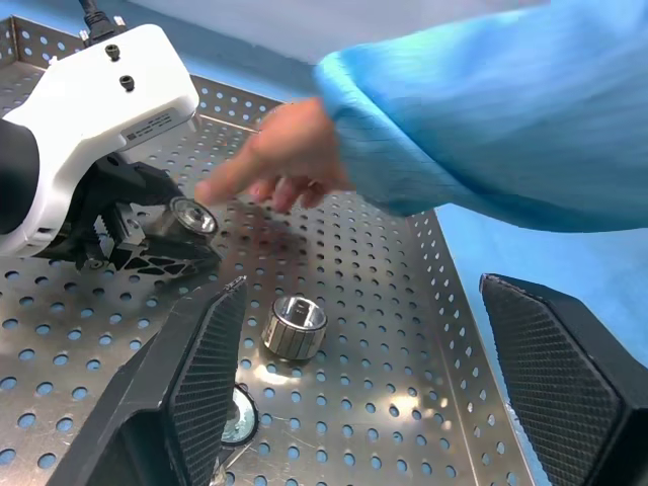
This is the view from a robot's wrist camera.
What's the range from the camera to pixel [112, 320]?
About 21.7 centimeters.

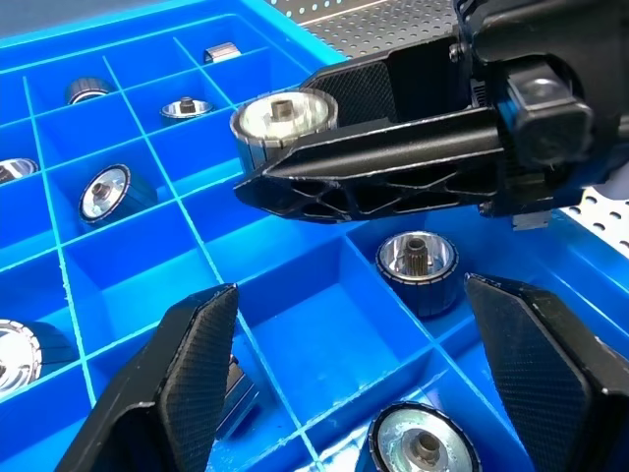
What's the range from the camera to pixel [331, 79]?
About 14.5 centimeters.

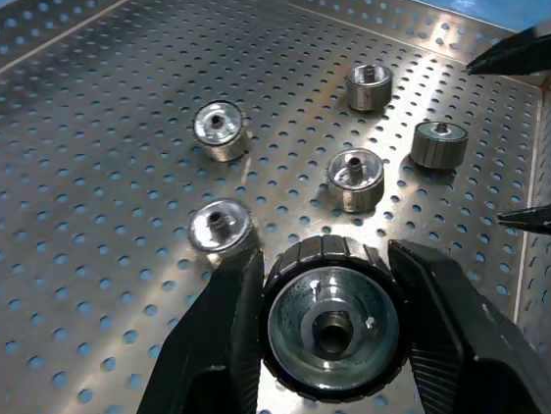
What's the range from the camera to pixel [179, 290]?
About 20.8 centimeters.

